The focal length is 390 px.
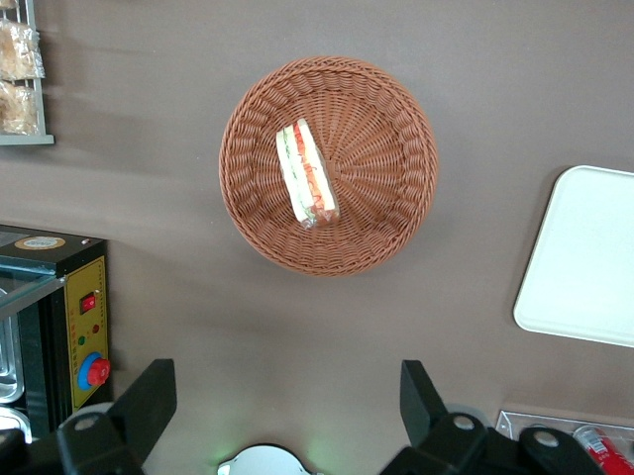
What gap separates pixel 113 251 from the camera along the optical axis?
626 mm

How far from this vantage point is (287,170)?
1.604ft

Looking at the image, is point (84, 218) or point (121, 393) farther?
point (121, 393)

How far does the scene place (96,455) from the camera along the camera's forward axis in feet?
0.291

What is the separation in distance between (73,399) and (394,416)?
52.3 cm

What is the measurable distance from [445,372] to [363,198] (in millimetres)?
335

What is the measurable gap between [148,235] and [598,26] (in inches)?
27.62

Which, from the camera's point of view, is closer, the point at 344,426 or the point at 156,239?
the point at 156,239

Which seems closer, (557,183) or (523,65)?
(523,65)

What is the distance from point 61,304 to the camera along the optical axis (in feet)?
1.731

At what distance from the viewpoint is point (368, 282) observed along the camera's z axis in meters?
0.615

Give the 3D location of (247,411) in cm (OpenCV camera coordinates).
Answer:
(-13.2, 30.8, 69.8)

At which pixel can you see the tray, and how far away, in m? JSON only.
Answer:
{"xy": [584, 258], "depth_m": 0.583}

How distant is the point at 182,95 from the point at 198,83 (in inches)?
1.15

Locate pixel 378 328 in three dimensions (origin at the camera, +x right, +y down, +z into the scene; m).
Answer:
(0.098, 0.142, 0.637)

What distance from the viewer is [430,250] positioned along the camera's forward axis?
59.5cm

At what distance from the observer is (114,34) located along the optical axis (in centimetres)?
53.4

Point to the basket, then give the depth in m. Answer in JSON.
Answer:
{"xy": [397, 109], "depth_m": 0.501}

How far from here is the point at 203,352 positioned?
26.37 inches

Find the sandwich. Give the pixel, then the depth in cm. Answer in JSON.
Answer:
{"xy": [306, 173], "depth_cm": 47.6}
